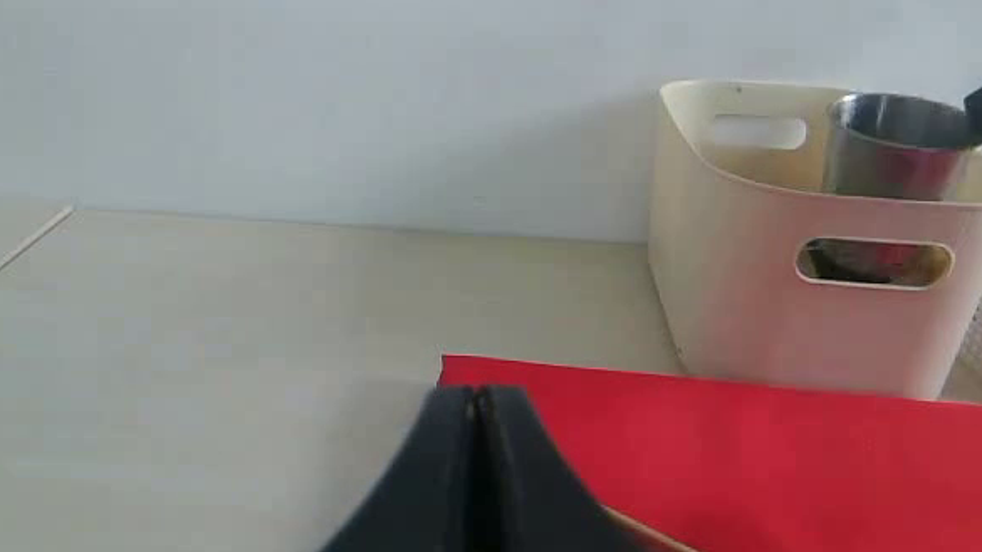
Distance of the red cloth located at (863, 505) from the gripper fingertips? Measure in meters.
0.343 m.

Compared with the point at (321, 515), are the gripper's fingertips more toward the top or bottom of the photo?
Top.

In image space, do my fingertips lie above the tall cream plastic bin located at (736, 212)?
No.

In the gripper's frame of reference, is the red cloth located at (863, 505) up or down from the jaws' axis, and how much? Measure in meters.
0.189 m down.

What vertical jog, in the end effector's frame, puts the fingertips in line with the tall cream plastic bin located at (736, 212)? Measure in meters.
0.077 m down.

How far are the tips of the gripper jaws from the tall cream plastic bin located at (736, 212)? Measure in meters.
0.356 m.

